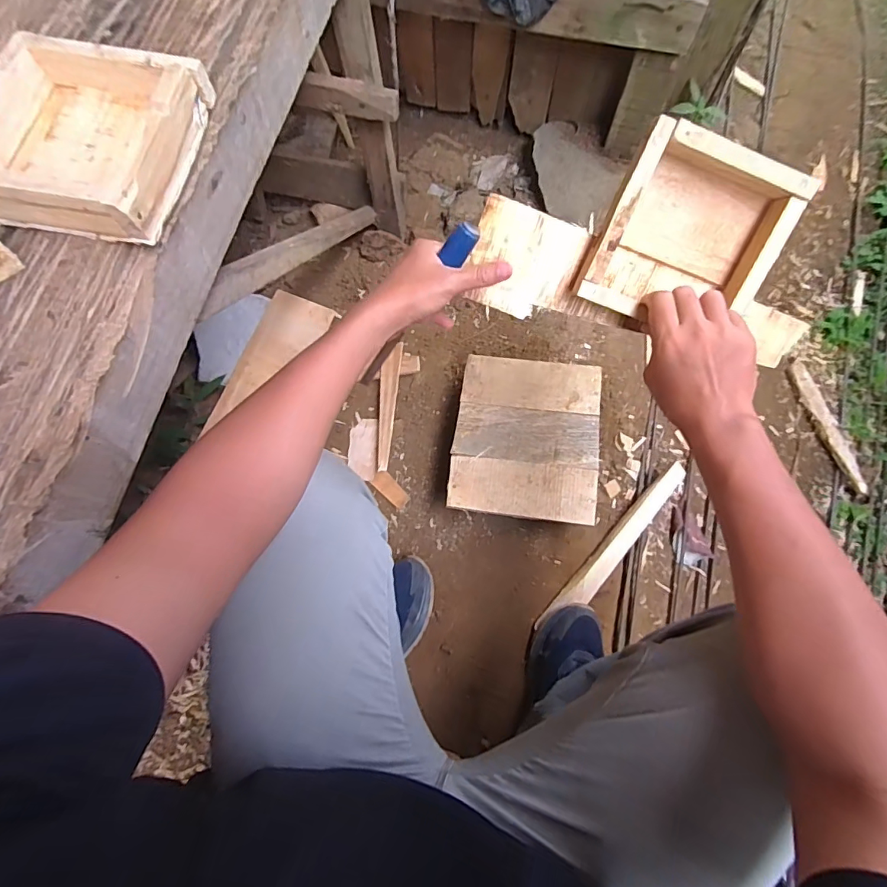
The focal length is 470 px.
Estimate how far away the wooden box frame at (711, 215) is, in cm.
43.7
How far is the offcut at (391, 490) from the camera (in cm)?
90.0
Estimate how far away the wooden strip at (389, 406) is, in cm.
95.2
